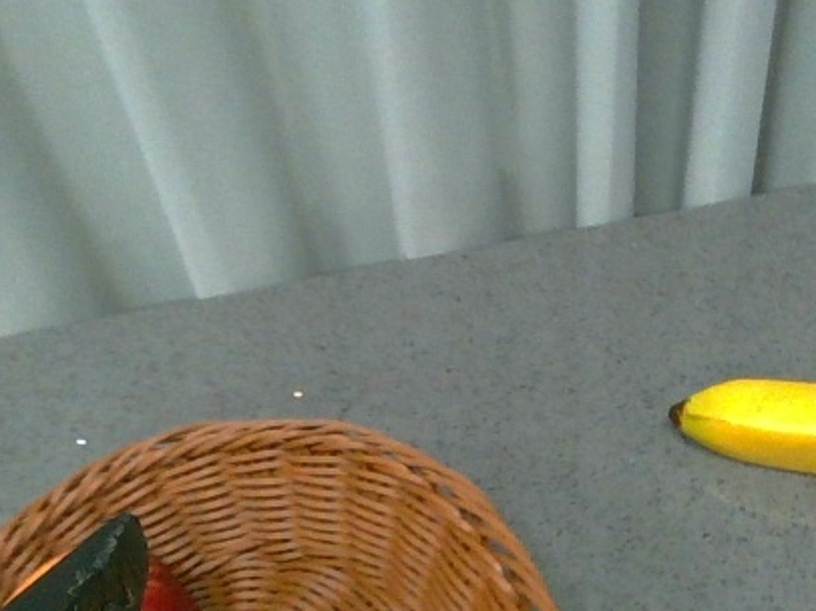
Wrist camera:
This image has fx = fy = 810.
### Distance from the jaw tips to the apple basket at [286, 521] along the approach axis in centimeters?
The apple basket at [286, 521]: 18.8cm.

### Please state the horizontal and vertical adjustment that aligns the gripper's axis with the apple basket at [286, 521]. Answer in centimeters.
You'd move 5.6cm left and 16.6cm down.

